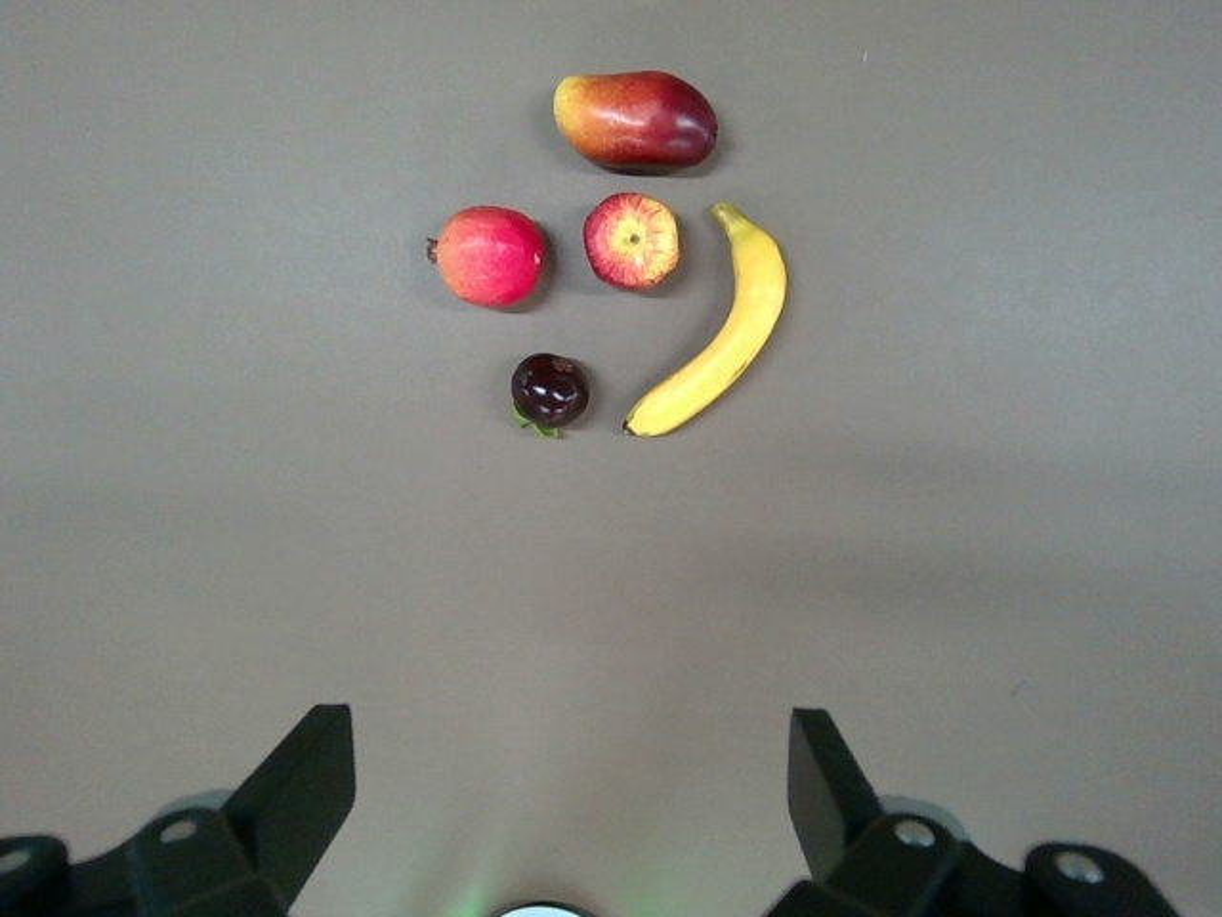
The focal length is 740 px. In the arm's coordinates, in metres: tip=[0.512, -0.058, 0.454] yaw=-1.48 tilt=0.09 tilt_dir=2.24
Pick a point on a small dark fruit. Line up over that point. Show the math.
Small dark fruit: pixel (548, 386)
Going straight down, the gripper lands at: (645, 465)
Gap right in the image ≈ -0.071 m
Gap up in the image ≈ 0.069 m
Image right, in the arm's axes = (cos(yaw), sin(yaw)) = (cos(-1.48), sin(-1.48)) = (0.091, -0.996)
Image up, in the arm's axes = (-sin(yaw), cos(yaw)) = (0.996, 0.091)
Move = gap right × image right + gap up × image up = -0.071 × (0.091, -0.996) + 0.069 × (0.996, 0.091) = (0.062, 0.077) m
Target = tip + move = (0.512, -0.058) + (0.062, 0.077) = (0.574, 0.019) m
Distance to move = √(0.062² + 0.077²) = 0.099 m
Lined up already (within 0.02 m)? 0.099 ≥ 0.02, so no
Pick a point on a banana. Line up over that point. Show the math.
Banana: pixel (694, 386)
Going straight down, the gripper lands at: (645, 465)
Gap right in the image ≈ 0.039 m
Gap up in the image ≈ 0.066 m
Image right, in the arm's axes = (cos(yaw), sin(yaw)) = (cos(-1.48), sin(-1.48)) = (0.091, -0.996)
Image up, in the arm's axes = (-sin(yaw), cos(yaw)) = (0.996, 0.091)
Move = gap right × image right + gap up × image up = 0.039 × (0.091, -0.996) + 0.066 × (0.996, 0.091) = (0.069, -0.033) m
Target = tip + move = (0.512, -0.058) + (0.069, -0.033) = (0.581, -0.091) m
Distance to move = √(0.069² + (-0.033)²) = 0.076 m
Lined up already (within 0.02 m)? 0.076 ≥ 0.02, so no
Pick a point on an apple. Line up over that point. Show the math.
Apple: pixel (631, 234)
Going straight down, the gripper lands at: (645, 465)
Gap right in the image ≈ -0.005 m
Gap up in the image ≈ 0.176 m
Image right, in the arm's axes = (cos(yaw), sin(yaw)) = (cos(-1.48), sin(-1.48)) = (0.091, -0.996)
Image up, in the arm's axes = (-sin(yaw), cos(yaw)) = (0.996, 0.091)
Move = gap right × image right + gap up × image up = -0.005 × (0.091, -0.996) + 0.176 × (0.996, 0.091) = (0.175, 0.021) m
Target = tip + move = (0.512, -0.058) + (0.175, 0.021) = (0.687, -0.037) m
Distance to move = √(0.175² + 0.021²) = 0.176 m
Lined up already (within 0.02 m)? 0.176 ≥ 0.02, so no
